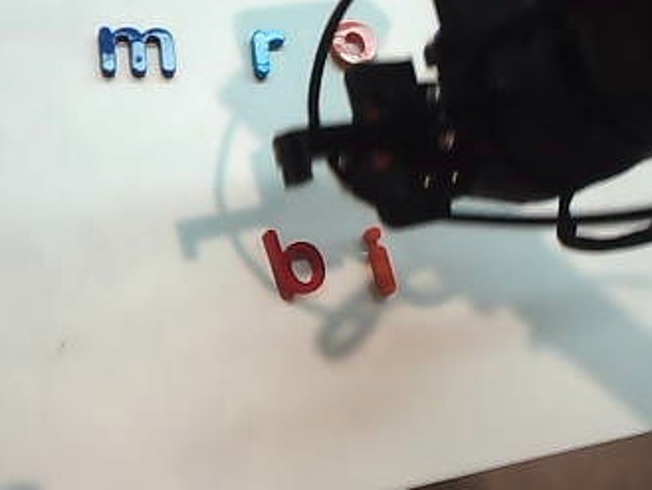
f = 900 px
- sensor-to-surface at (553, 314) distance (inches): 17.4
- the surface at (92, 223) vs the surface at (623, 106) depth delta (inches): 6.2
- the surface at (141, 243) distance to camera (inches): 15.5
- the surface at (209, 141) depth (inches): 16.4
- depth at the surface at (615, 127) (inches): 9.6
